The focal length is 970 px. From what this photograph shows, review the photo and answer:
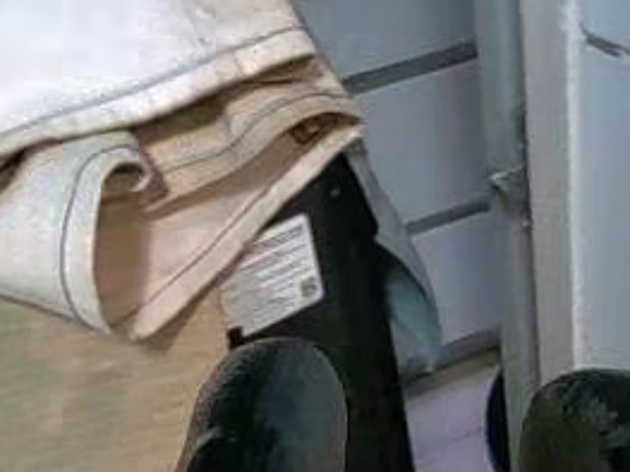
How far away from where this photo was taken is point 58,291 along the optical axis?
0.364m

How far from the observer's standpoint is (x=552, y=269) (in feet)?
1.324

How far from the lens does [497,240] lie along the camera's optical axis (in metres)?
0.432

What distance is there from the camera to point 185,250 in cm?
39.7

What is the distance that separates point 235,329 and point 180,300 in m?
0.038

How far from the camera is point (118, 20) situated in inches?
14.75

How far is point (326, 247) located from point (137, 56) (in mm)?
128

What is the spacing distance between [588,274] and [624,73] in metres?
0.094

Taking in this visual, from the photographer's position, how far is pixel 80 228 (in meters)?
0.355

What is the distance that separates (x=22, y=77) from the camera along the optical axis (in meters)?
0.367

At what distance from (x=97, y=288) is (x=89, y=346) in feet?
0.097

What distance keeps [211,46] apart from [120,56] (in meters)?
0.034

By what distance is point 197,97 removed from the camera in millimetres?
379

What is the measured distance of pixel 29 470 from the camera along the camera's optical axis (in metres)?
0.413

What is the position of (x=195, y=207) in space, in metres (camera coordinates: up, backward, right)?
(0.011, -0.394, -0.048)

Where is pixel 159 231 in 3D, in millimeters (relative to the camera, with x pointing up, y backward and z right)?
(1, -391, -62)

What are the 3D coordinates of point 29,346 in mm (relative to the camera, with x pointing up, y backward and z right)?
(-45, -397, -116)
